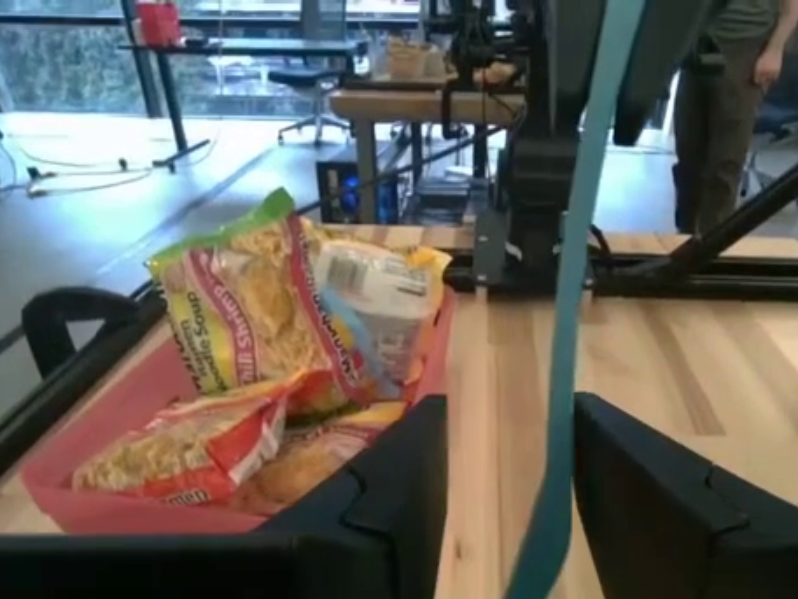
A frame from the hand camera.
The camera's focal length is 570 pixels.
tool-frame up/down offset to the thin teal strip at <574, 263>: up 0.03 m
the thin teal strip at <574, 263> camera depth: 0.10 m
